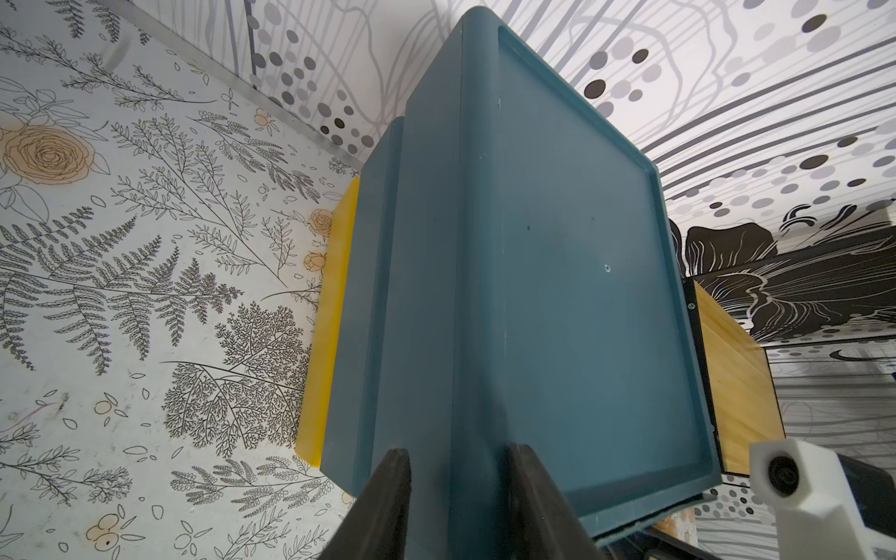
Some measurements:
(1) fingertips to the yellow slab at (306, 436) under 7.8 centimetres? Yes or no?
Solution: no
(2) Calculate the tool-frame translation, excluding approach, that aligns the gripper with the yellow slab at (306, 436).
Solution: left: 10.5 centimetres, down: 10.7 centimetres
